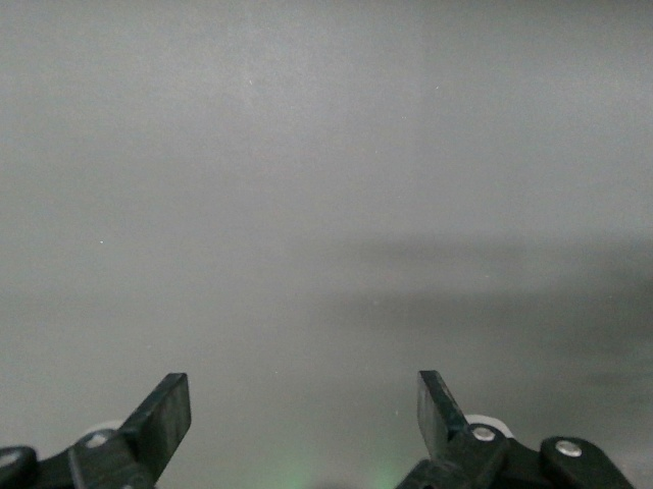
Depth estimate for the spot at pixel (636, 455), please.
The depth is 23.6 in.
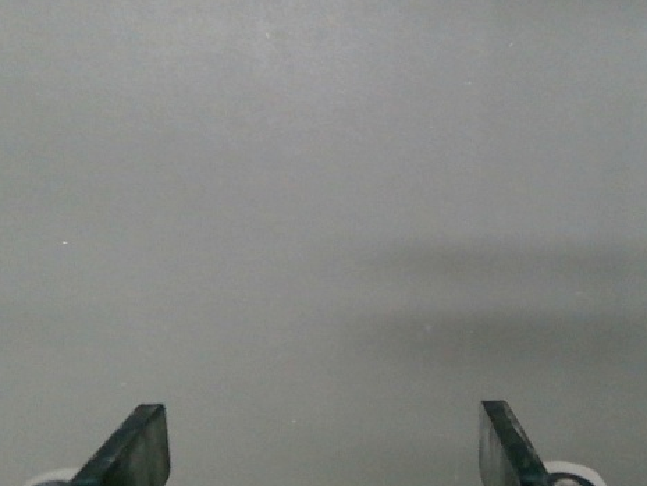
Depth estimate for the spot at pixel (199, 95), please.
The depth is 20.9 in.
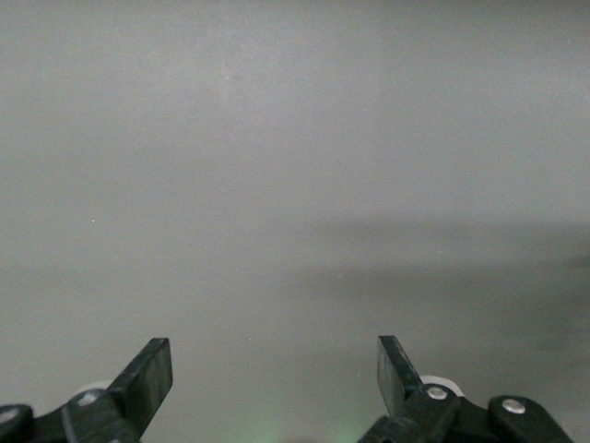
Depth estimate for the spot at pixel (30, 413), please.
The depth is 4.0 in.
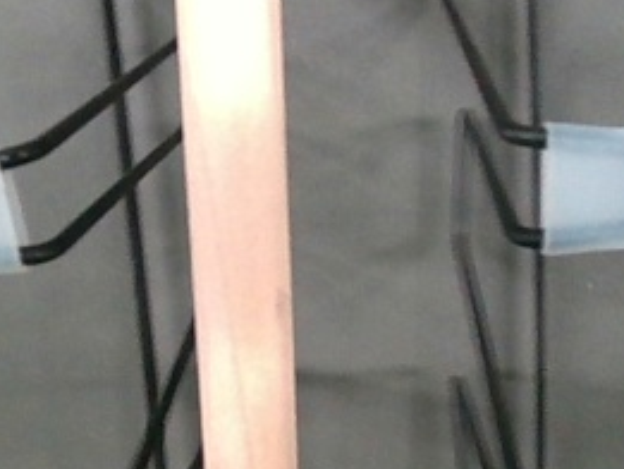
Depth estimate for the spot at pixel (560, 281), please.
The depth is 12.2 in.
